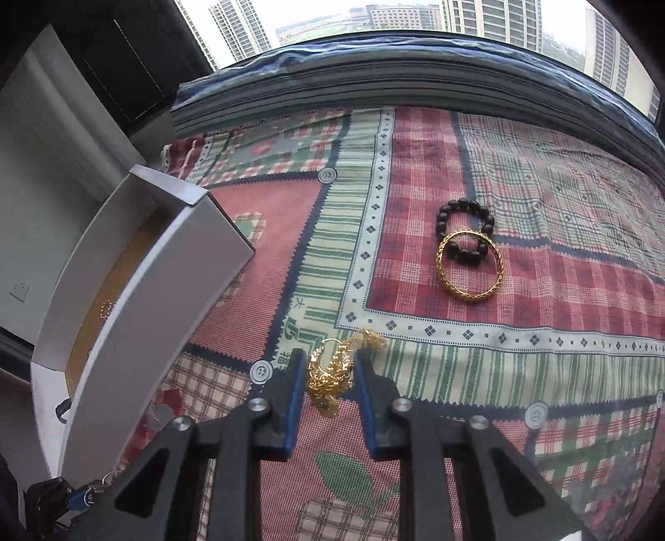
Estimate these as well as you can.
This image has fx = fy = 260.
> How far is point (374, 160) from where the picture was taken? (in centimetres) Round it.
30 centimetres.
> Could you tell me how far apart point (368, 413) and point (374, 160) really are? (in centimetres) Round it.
30 centimetres.
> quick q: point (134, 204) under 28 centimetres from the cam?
Nope.
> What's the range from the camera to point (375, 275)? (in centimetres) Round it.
23 centimetres.
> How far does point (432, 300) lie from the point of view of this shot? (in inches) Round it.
8 inches.
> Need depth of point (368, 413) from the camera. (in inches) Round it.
3 inches.
